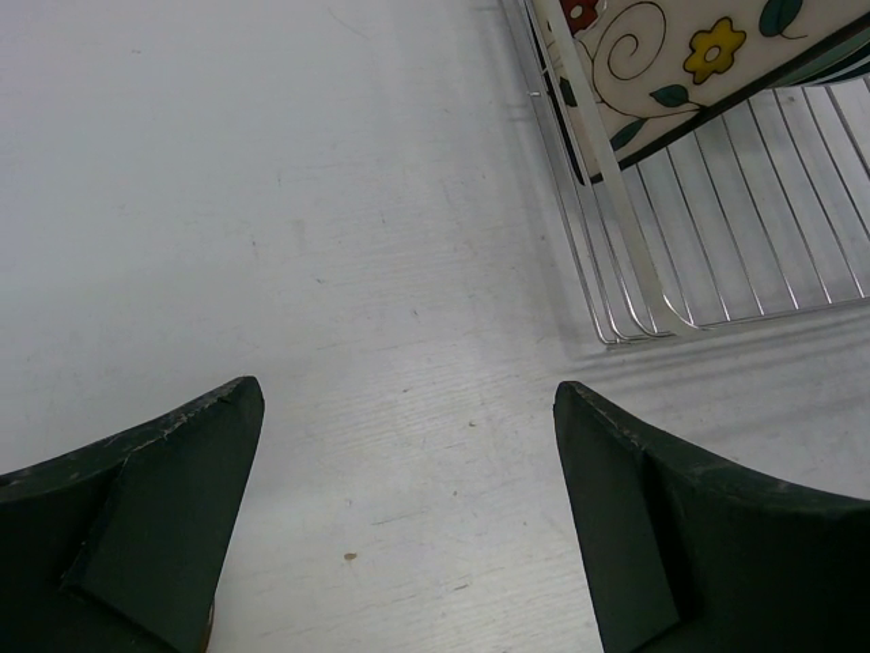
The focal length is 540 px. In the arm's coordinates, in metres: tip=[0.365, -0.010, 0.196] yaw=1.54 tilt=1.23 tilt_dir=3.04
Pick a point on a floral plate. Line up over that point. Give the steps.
Floral plate: at (669, 64)
Going straight down, the gripper lands at: (360, 458)
Gap right in the picture ~ 0.168 m
Gap up in the picture ~ 0.226 m
Picture right, in the arm's axes = (cos(yaw), sin(yaw)) = (cos(1.54), sin(1.54)) = (0.031, 1.000)
Picture up, in the arm's axes = (-sin(yaw), cos(yaw)) = (-1.000, 0.031)
Move = gap right * picture right + gap up * picture up = 0.168 * (0.031, 1.000) + 0.226 * (-1.000, 0.031) = (-0.221, 0.175) m
New position = tip + move = (0.365, -0.010) + (-0.221, 0.175) = (0.144, 0.165) m
Length of the move = sqrt((-0.221)**2 + 0.175**2) = 0.282 m
Lined up before moving (within 0.02 m)? 0.282 >= 0.02, so no
